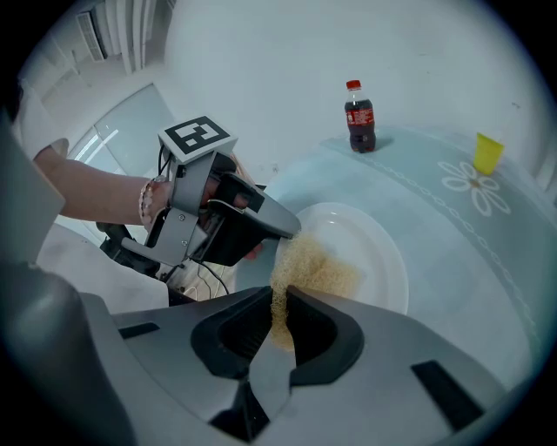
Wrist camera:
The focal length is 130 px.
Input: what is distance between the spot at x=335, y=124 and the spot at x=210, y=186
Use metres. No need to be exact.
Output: 0.87
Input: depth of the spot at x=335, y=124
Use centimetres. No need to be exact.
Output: 65
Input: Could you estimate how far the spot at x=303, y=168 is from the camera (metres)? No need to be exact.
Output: 0.31
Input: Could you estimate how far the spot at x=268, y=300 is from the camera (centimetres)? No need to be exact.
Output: 9
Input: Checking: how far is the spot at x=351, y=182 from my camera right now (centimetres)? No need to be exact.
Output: 21
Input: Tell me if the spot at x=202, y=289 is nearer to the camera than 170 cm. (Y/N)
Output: Y
